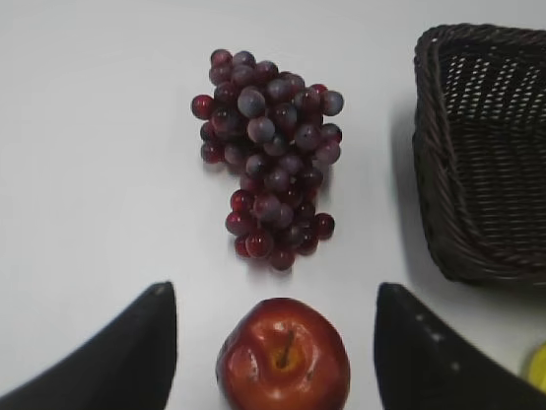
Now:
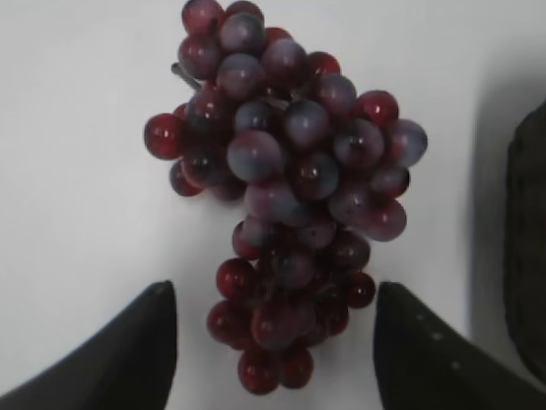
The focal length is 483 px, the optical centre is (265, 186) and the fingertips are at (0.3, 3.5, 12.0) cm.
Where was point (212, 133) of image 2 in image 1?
[228, 101]
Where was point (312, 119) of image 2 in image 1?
[281, 87]
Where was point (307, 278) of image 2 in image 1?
[285, 187]
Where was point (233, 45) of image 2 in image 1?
[238, 63]
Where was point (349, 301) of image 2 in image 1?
[317, 233]
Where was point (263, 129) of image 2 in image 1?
[256, 90]
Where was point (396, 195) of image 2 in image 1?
[334, 140]
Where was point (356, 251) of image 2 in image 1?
[314, 175]
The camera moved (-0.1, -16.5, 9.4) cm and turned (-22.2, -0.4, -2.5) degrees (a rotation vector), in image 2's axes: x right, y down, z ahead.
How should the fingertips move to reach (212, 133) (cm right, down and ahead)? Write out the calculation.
Match in image 1: (228, 101)
Lens distortion: small
With the camera's turn undone = (228, 101) rotated by (22.2, 0.4, 2.5) degrees = (235, -120)
Parallax in y = -120 − 133 = -253 px
Pixels from centre = -120 − 186 = -306 px
Depth = (focal length × move down − pixels from centre × move ahead) ÷ parallax = (483 × (-16.5) − (-306) × 9.4) ÷ (-253) = (-7969.5 − (-2876.4)) ÷ (-253) = -5093.1 ÷ (-253) = 20.1 cm
Right of the camera = (x − centre x) × depth ÷ focal length = (212 − 265) × 20.1 ÷ 483 = -2.2 cm
Down from the camera = (y − centre y) × depth ÷ focal length = (133 − 186) × 20.1 ÷ 483 = -2.2 cm
From the fingertips = (right, down, depth) − fingertips = (-2.2, -2.2, 20.1) − (0.3, 3.5, 12.0) = (-2.5, -5.7, 8.1) cm
Between the fingers? no
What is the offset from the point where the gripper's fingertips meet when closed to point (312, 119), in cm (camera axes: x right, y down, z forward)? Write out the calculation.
Match in image 1: (281, 87)
Lens distortion: small
With the camera's turn undone = (281, 87) rotated by (22.2, 0.4, 2.5) degrees = (297, -136)
Parallax in y = -136 − 119 = -255 px
Pixels from centre = -136 − 186 = -322 px
Depth = (focal length × move down − pixels from centre × move ahead) ÷ parallax = (483 × (-16.5) − (-322) × 9.4) ÷ (-255) = (-7969.5 − (-3026.8)) ÷ (-255) = -4942.7 ÷ (-255) = 19.4 cm
Right of the camera = (x − centre x) × depth ÷ focal length = (312 − 265) × 19.4 ÷ 483 = 1.9 cm
Down from the camera = (y − centre y) × depth ÷ focal length = (119 − 186) × 19.4 ÷ 483 = -2.7 cm
From the fingertips = (right, down, depth) − fingertips = (1.9, -2.7, 19.4) − (0.3, 3.5, 12.0) = (1.6, -6.2, 7.4) cm
Between the fingers? no
